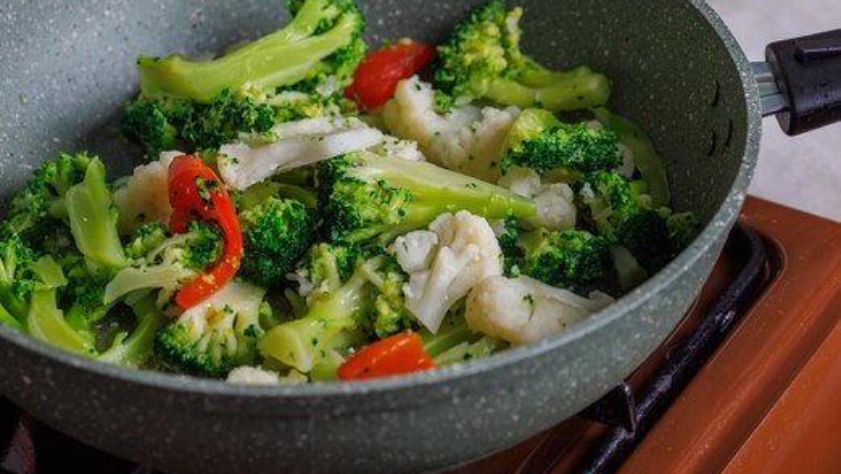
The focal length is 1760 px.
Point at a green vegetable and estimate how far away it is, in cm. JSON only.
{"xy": [269, 54], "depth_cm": 62.0}
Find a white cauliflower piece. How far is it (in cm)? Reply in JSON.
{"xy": [292, 149], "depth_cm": 57.2}
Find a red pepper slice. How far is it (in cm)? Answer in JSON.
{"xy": [208, 207], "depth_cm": 55.6}
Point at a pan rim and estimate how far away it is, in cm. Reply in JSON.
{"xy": [403, 381], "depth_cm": 44.9}
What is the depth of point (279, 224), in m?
0.548
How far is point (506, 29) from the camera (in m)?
0.631
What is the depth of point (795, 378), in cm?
55.4
